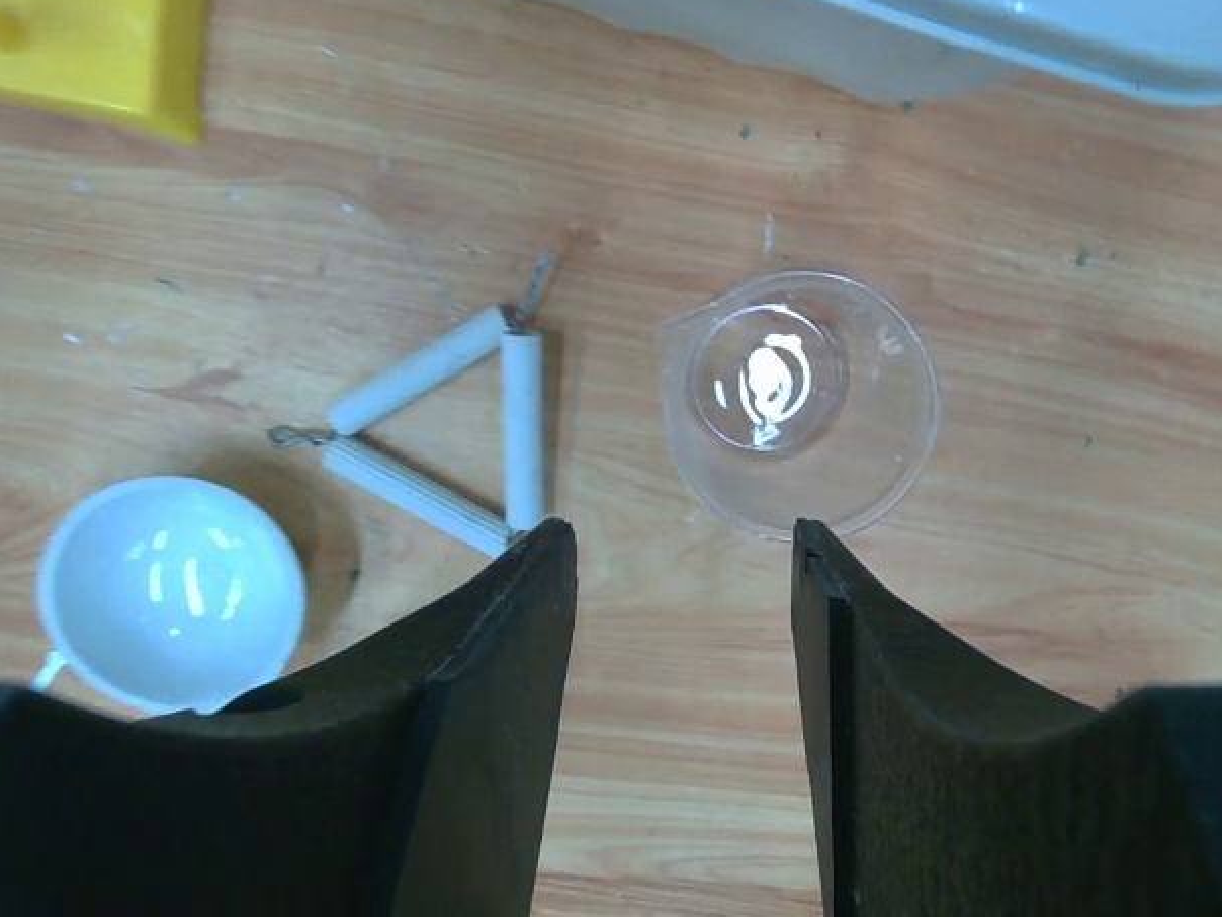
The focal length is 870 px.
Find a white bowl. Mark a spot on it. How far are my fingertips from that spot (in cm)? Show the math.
Where the fingertips would meet: pixel (683, 541), depth ≈ 14.9 cm
White bowl: pixel (168, 581), depth ≈ 22.9 cm
Forward = object depth - fingertip depth = 22.9 - 14.9 = 8.0 cm
Right of the fingertips ≈ -14.0 cm
Down from the fingertips ≈ 2.2 cm
Distance = √(forward² + right² + down²) = √(8.0² + (-14.0)² + 2.2²) = 16.3 cm
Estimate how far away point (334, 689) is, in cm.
7.6
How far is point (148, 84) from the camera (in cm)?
21.2
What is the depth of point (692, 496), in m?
0.252
